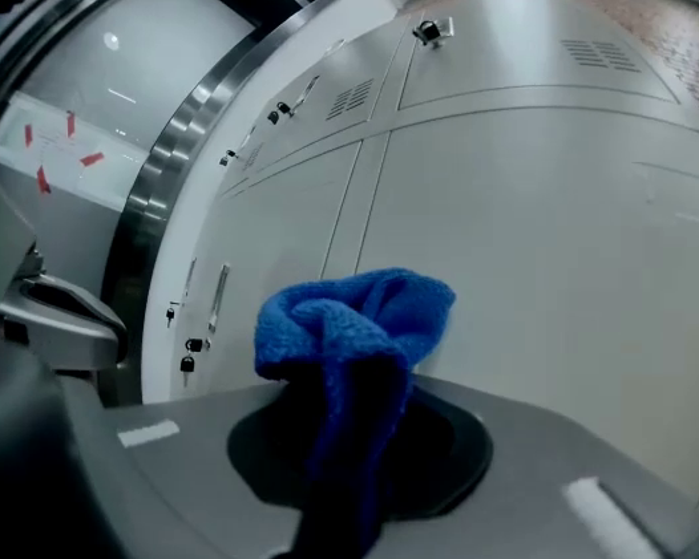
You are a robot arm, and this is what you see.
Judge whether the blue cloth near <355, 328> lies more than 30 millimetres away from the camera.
yes
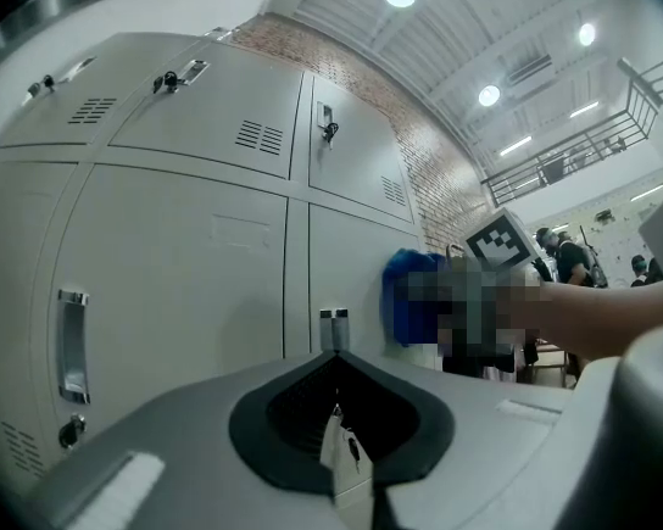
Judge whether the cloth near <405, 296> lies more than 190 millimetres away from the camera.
yes
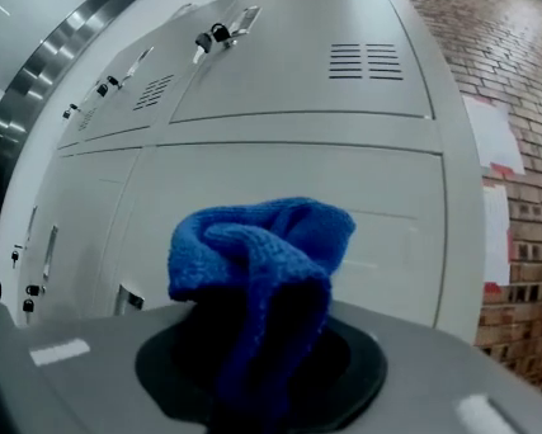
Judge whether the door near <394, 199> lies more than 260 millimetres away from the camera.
no
